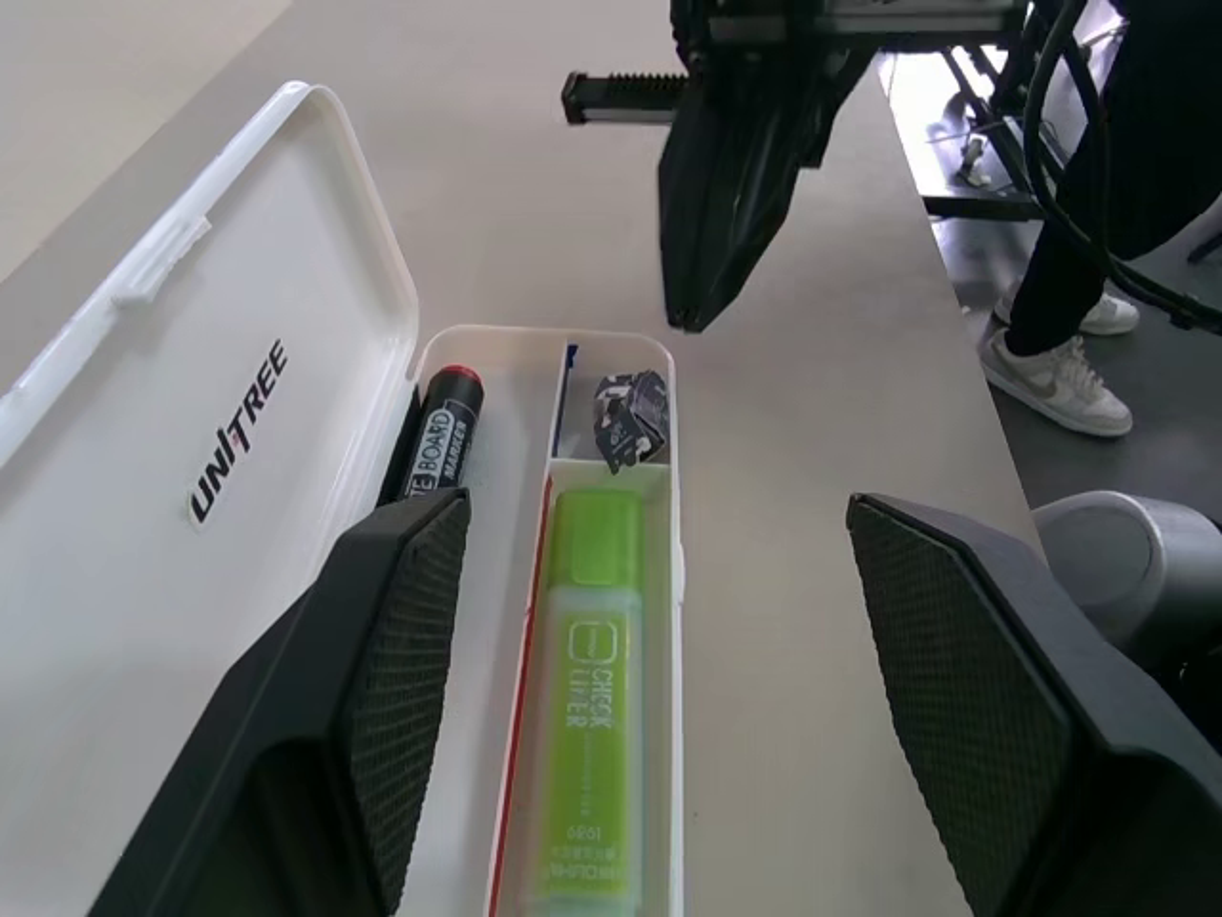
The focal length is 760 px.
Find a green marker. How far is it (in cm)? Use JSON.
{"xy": [587, 791], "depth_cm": 15.3}
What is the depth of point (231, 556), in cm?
15.7
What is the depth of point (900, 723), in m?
0.090
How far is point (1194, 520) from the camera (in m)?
0.338
